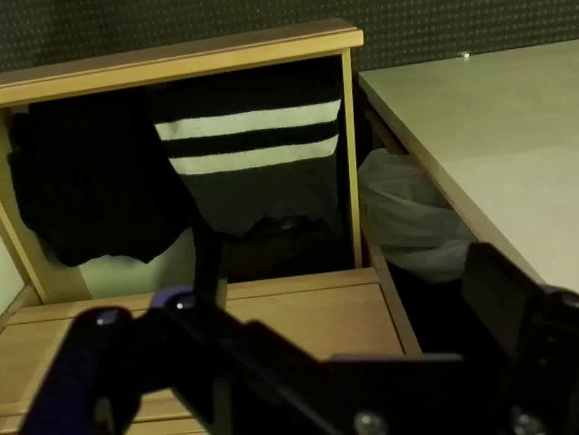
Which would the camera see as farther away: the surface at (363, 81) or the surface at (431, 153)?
The surface at (363, 81)
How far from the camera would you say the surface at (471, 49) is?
1303 mm
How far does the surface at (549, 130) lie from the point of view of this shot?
747 mm
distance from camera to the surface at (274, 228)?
732 mm
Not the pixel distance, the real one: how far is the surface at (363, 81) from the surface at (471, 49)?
334 mm
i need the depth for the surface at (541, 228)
508 mm
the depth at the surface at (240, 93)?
581 mm
